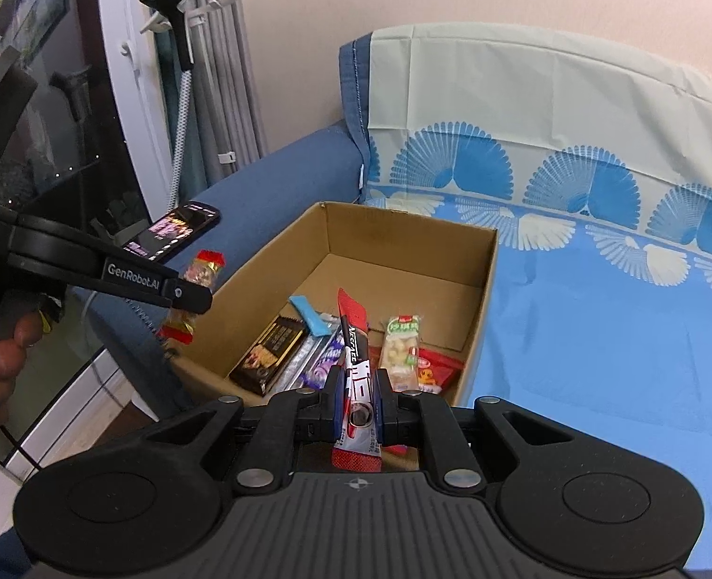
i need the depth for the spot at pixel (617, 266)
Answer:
0.545 metres.
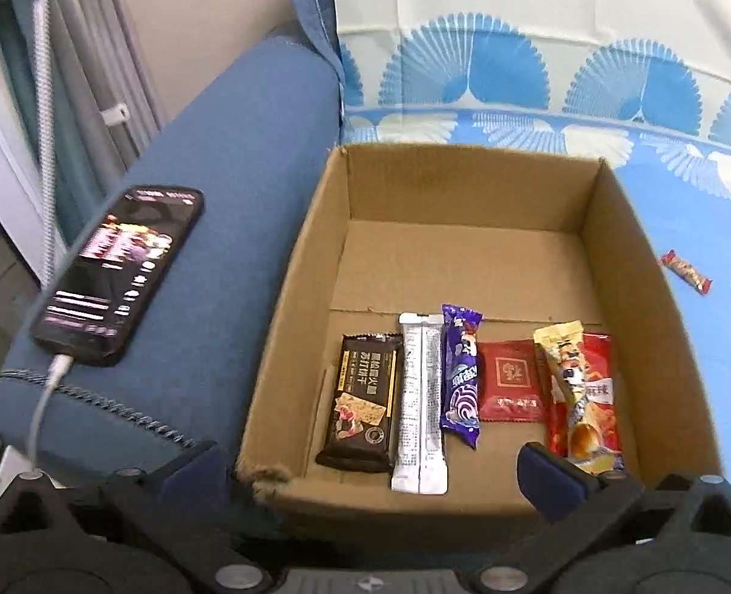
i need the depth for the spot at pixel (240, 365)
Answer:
0.296 metres.
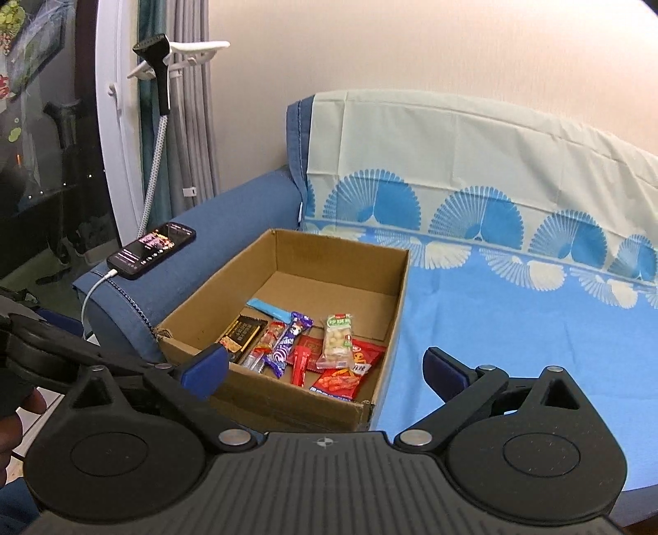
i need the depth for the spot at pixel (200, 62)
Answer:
0.673 metres.
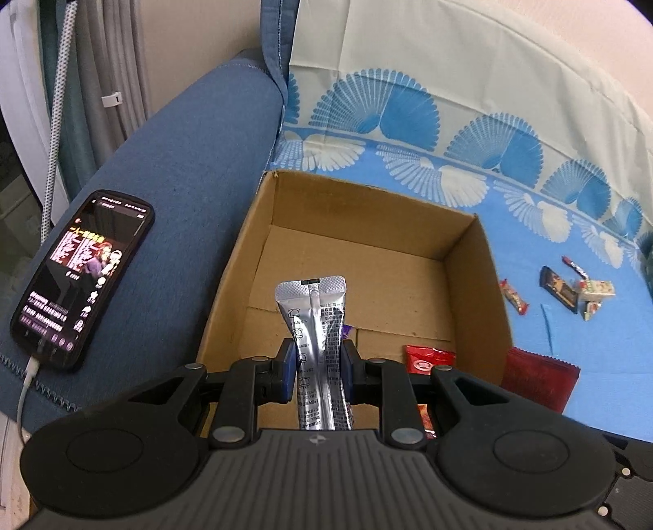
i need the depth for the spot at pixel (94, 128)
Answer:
0.519 metres.
